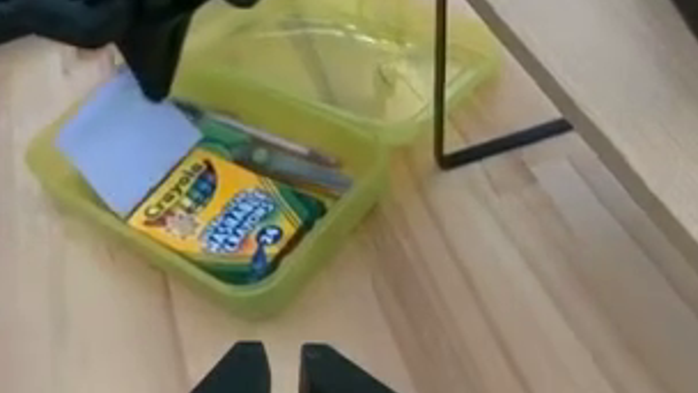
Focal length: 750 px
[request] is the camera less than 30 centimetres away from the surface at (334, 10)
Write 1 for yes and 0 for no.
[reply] 0
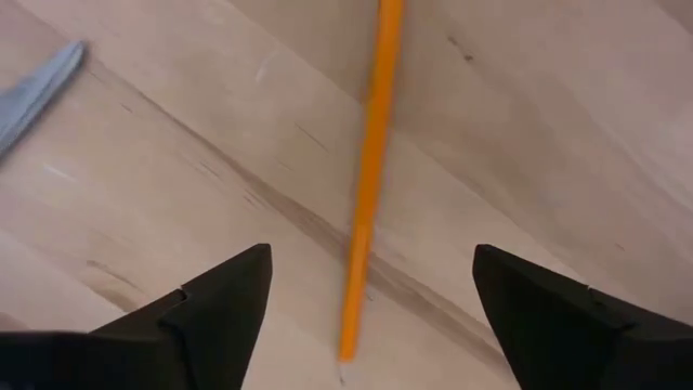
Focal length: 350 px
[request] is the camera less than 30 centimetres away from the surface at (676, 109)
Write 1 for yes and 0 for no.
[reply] 1
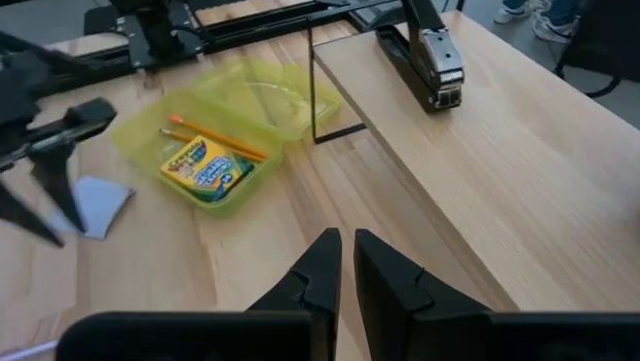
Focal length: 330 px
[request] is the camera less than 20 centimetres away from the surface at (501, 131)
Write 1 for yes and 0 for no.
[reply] 0
